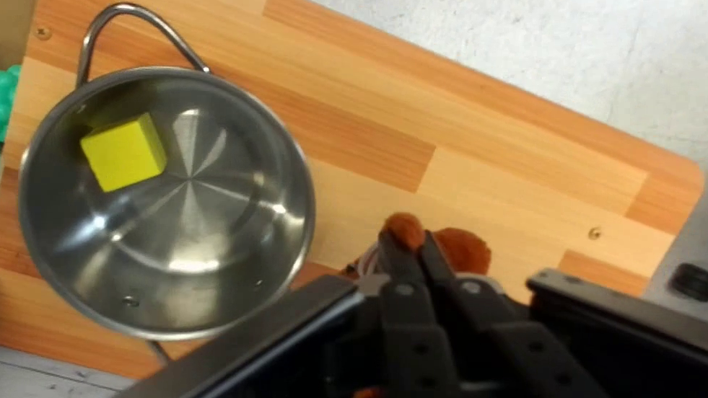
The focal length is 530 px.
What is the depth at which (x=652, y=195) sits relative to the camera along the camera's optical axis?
34.6 centimetres

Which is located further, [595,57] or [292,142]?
[595,57]

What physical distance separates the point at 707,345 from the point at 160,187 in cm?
25.5

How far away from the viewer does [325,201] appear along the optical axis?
12.16 inches

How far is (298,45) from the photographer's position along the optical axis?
0.280 m

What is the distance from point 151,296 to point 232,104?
11.0 cm

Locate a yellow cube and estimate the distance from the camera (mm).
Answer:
(123, 155), 260 mm

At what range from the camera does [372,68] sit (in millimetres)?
289

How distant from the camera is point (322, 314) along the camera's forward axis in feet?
0.352

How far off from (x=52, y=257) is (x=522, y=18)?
0.831m

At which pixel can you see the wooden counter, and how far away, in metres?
[502,191], 0.323 metres

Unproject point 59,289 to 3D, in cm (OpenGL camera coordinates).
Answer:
(-13.6, -4.2, -23.7)

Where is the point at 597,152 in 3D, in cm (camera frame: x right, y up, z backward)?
(14.7, 2.8, -32.8)

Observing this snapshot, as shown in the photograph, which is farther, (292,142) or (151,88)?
(151,88)

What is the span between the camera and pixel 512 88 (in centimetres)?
30.6

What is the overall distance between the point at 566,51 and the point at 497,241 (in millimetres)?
692

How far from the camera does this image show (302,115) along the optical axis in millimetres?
292

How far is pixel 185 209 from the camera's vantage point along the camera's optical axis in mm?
292

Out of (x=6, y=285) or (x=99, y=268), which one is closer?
(x=99, y=268)
